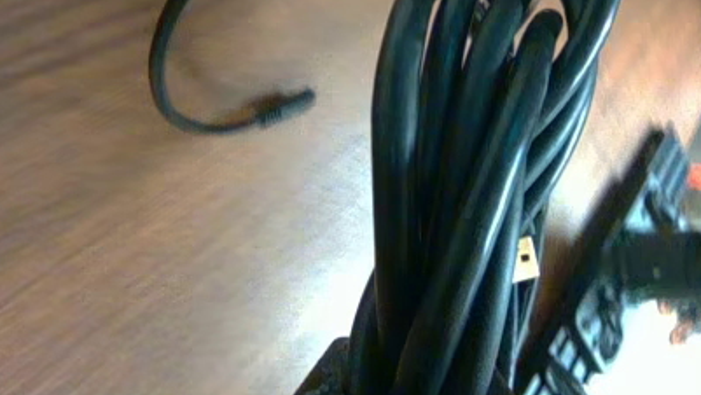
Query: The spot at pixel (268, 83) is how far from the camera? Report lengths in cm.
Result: Approximately 32.3 cm.
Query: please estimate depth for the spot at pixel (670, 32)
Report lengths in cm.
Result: Approximately 64.6 cm.
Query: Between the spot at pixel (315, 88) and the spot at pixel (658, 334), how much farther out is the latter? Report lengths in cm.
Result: Approximately 16.8 cm.
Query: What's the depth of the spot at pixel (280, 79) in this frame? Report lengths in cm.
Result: Approximately 32.8 cm.
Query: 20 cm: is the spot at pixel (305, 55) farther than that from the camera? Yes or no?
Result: Yes.
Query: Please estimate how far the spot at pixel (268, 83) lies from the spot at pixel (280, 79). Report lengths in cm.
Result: Approximately 0.8 cm.
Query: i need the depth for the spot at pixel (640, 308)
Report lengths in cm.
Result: Approximately 47.7 cm.
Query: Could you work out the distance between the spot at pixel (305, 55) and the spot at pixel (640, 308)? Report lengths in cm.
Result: Approximately 36.3 cm.
